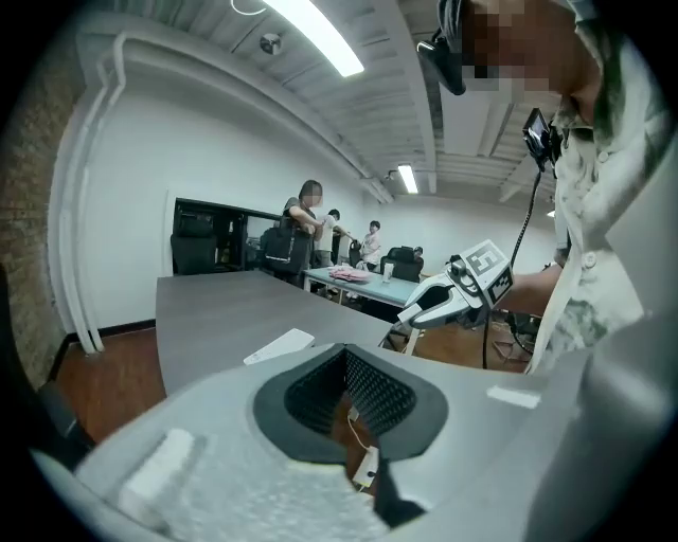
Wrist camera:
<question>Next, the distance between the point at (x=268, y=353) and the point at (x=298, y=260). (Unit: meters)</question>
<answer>The real-world distance between the point at (x=268, y=353) and the point at (x=298, y=260) is approximately 1.068 m.</answer>
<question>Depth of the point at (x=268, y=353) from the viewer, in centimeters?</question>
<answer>From the lens, the point at (x=268, y=353) is about 37.6 cm away.</answer>
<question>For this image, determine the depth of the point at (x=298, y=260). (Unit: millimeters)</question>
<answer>Along the camera's viewing axis, the point at (x=298, y=260) is 1387 mm out.</answer>
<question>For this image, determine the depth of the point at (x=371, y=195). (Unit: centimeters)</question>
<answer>Relative to the camera, the point at (x=371, y=195) sits at a depth of 423.5 cm.</answer>
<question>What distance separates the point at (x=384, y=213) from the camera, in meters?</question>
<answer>The point at (x=384, y=213) lies at roughly 4.180 m from the camera.</answer>
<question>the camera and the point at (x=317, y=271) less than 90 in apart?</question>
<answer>yes</answer>
